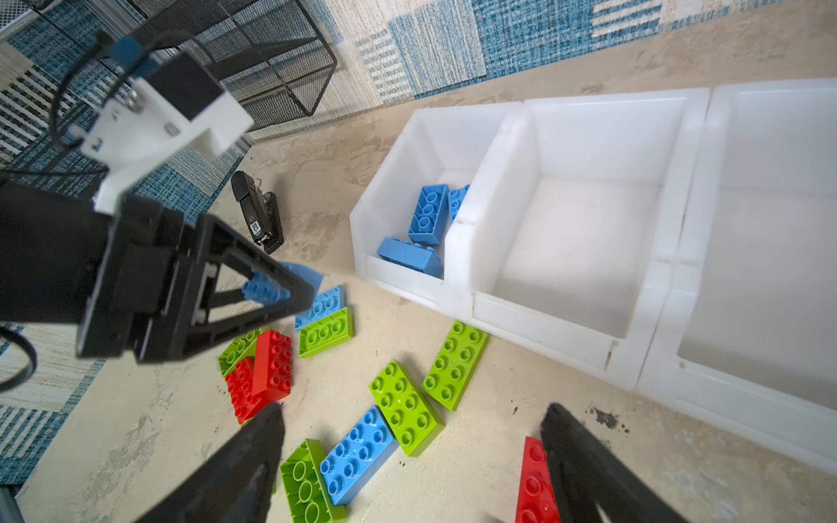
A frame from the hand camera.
<question>Gripper needs to face the blue lego seen at (353,462). What's the shift across and up/down? Report lengths in inches. Answer in a sentence.</question>
<answer>The horizontal and vertical correction to target the blue lego seen at (353,462) is 1.8 inches to the left and 6.0 inches down.</answer>
<question>Estimate the left/right move needed to align the gripper with the red lego seen at (536,496). Report lengths in inches. Answer in a sentence.</question>
<answer>The lateral shift required before the jaws line up with the red lego seen at (536,496) is 2.9 inches to the right.</answer>
<question>What's the approach distance from the fingertips to the blue studded rectangular brick seen at (414,256)? Report lengths in inches. Answer in a sentence.</question>
<answer>The approach-axis offset between the TCP and the blue studded rectangular brick seen at (414,256) is 7.5 inches.</answer>
<question>Please say distance from gripper finger tip until the green lego seen at (416,426). Report lengths in inches. Answer in a sentence.</question>
<answer>From the end effector fingertips to the green lego seen at (416,426) it is 5.6 inches.</answer>
<question>wrist view, how much up or down to line the jaws with the red lego seen at (536,496)? Report lengths in inches. Answer in a sentence.</question>
<answer>Measured in the wrist cam image, the red lego seen at (536,496)'s vertical distance from the end effector's aim line is 4.3 inches down.</answer>
<question>What advance is still needed to bring the fingertips level with the red lego seen at (536,496)? Report lengths in inches. Answer in a sentence.</question>
<answer>Looking down the gripper's axis, the fingertips are behind the red lego seen at (536,496) by 1.3 inches.</answer>
